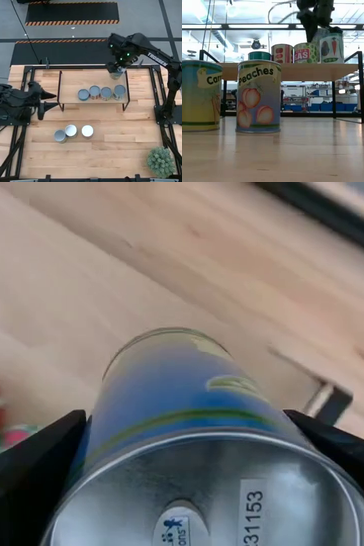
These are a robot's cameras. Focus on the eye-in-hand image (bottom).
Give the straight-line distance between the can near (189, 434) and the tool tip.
Approx. 2.1 in.
